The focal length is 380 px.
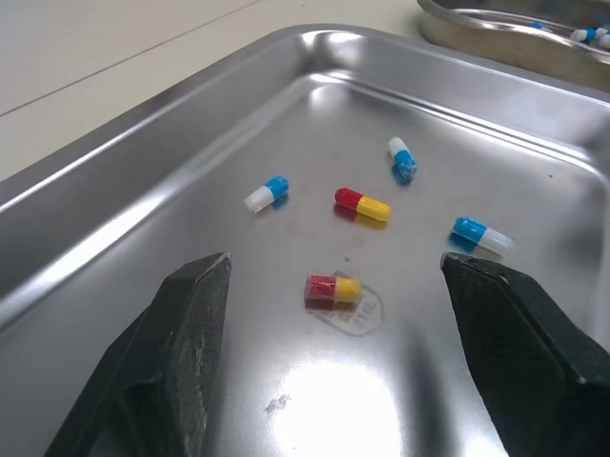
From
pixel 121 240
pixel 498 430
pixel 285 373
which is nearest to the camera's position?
pixel 498 430

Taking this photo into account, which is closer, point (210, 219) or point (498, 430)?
point (498, 430)

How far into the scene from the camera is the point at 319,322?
0.11 meters

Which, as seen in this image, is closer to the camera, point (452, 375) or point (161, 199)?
point (452, 375)

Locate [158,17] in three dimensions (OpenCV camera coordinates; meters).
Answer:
(-0.106, -0.151, 0.269)

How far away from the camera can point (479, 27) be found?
0.23 m

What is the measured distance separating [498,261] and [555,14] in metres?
0.26

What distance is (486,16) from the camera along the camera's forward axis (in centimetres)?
28.6

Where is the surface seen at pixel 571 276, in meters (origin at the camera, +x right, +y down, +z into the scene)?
(0.092, 0.017, 0.129)

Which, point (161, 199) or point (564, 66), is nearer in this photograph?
point (161, 199)

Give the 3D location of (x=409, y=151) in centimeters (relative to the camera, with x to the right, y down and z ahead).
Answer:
(4.5, -3.3, 16.5)

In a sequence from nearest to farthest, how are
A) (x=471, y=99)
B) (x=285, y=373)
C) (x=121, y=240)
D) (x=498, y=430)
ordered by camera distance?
1. (x=498, y=430)
2. (x=285, y=373)
3. (x=121, y=240)
4. (x=471, y=99)

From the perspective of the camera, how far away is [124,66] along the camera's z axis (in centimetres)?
21.8

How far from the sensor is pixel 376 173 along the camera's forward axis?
0.16m

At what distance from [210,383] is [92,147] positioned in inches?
3.78

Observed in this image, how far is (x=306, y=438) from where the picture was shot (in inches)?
3.64

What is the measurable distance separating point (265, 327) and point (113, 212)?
73mm

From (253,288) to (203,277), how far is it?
3.7cm

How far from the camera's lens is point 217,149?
0.17 meters

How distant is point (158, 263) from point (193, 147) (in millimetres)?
61

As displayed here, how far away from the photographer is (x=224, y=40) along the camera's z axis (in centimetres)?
24.5

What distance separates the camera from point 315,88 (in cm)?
20.9

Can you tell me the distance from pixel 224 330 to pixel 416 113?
0.488 feet
